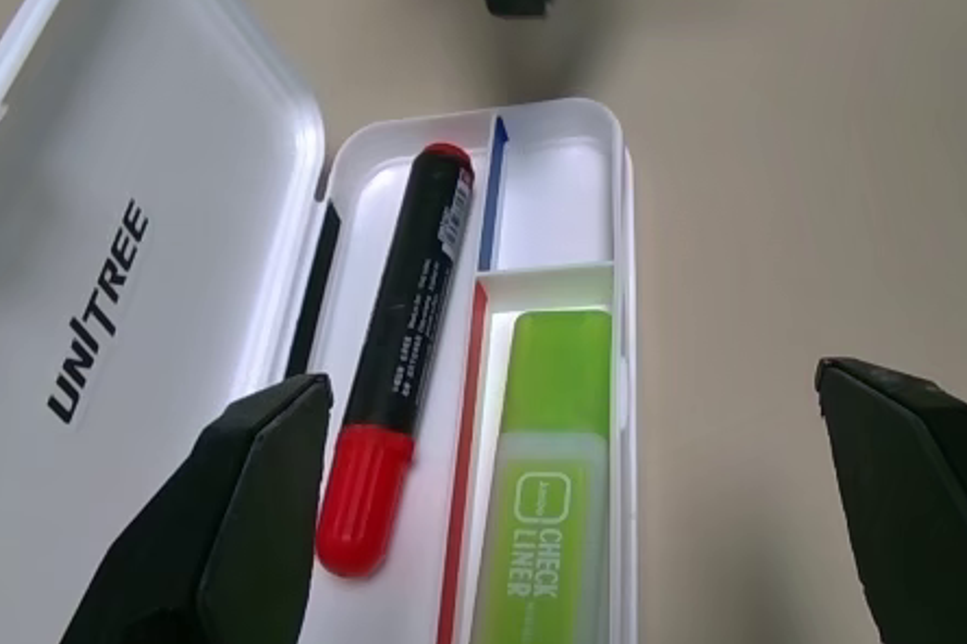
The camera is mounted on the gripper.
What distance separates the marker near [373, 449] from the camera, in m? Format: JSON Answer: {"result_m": 0.194}
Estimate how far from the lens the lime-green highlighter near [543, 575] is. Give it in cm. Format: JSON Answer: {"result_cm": 17.2}
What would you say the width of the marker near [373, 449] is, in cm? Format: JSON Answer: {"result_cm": 1.6}
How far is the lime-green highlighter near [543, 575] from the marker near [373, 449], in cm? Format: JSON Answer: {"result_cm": 5.0}
